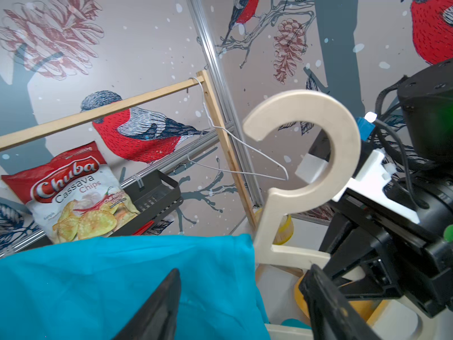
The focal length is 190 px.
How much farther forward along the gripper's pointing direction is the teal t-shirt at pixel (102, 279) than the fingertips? 2.7cm.
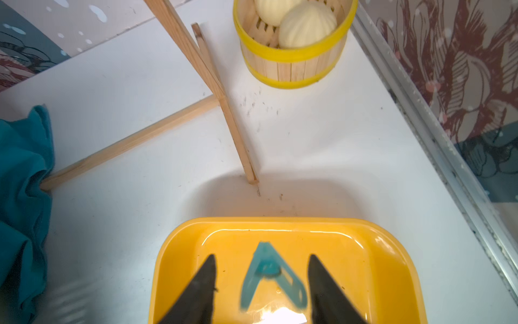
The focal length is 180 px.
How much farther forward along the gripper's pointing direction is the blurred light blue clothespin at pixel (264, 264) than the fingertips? 8.7cm.
